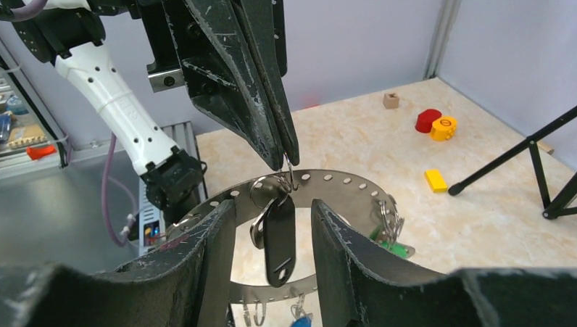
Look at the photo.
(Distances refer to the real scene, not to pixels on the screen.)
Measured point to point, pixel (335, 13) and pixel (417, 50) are 30.4cm apart.
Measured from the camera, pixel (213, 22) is 12.0cm away.
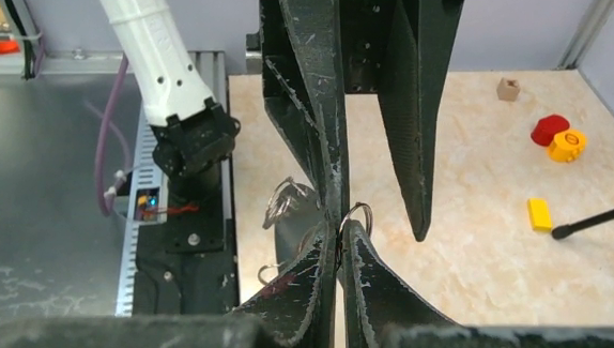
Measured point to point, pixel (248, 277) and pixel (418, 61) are 46.2cm apart.
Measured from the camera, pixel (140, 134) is 70.2cm away.
